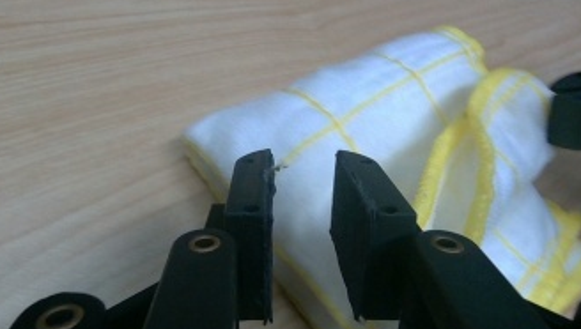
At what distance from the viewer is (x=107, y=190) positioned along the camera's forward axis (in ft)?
0.446

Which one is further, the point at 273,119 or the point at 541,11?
the point at 541,11

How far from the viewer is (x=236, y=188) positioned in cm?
8.3

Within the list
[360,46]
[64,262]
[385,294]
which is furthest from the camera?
[360,46]

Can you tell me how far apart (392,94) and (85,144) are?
11.7cm

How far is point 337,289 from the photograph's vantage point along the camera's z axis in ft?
0.334

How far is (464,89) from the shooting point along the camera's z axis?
159mm

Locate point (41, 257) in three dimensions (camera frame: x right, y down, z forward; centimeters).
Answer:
(-8.0, 3.0, 11.7)

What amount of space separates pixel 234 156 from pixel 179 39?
0.321ft

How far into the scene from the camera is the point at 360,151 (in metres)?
0.124

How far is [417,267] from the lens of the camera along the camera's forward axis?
69mm

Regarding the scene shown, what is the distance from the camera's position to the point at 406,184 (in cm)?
12.3

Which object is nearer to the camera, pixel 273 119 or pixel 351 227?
pixel 351 227

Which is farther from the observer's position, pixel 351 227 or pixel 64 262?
pixel 64 262

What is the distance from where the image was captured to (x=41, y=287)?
113 mm

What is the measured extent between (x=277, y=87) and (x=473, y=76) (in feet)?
0.285

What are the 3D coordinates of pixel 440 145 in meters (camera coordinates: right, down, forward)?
(0.048, -0.006, 0.126)

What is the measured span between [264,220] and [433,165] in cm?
6.7

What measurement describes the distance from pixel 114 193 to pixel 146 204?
12mm

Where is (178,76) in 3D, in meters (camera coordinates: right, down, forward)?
(-0.052, -0.041, 0.176)

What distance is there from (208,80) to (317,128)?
0.264 feet

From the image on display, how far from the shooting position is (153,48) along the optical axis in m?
0.181

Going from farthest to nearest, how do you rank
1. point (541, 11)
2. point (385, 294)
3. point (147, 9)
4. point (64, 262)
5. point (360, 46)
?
point (541, 11)
point (360, 46)
point (147, 9)
point (64, 262)
point (385, 294)
